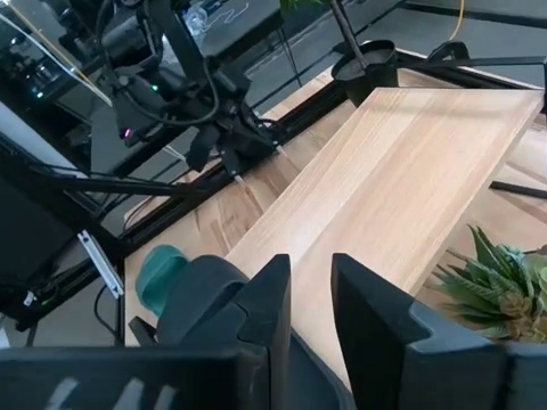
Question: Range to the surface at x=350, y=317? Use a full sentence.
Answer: From the viewpoint of this photo, the surface at x=350, y=317 is 3.4 inches away.

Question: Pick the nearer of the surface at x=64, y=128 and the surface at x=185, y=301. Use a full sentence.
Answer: Of the surface at x=64, y=128 and the surface at x=185, y=301, nearest the camera position is the surface at x=185, y=301.

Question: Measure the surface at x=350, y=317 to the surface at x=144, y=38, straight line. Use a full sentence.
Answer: The vector from the surface at x=350, y=317 to the surface at x=144, y=38 has a length of 21.2 inches.

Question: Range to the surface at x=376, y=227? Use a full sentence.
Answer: The image puts the surface at x=376, y=227 at a depth of 13.0 inches.

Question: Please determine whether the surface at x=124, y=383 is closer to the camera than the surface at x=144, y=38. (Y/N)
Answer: Y

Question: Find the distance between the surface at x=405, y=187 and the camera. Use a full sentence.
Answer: The surface at x=405, y=187 has a depth from the camera of 13.6 inches.

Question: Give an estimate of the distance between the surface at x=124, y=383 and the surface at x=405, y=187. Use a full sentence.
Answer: A string stretched from the surface at x=124, y=383 to the surface at x=405, y=187 would measure 13.4 inches.

